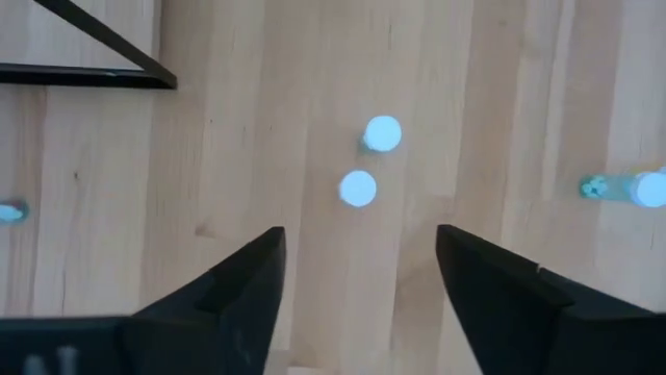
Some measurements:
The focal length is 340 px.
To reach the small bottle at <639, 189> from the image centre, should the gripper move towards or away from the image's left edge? Away from.
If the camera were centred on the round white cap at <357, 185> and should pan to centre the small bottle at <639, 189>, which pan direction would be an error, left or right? Left.
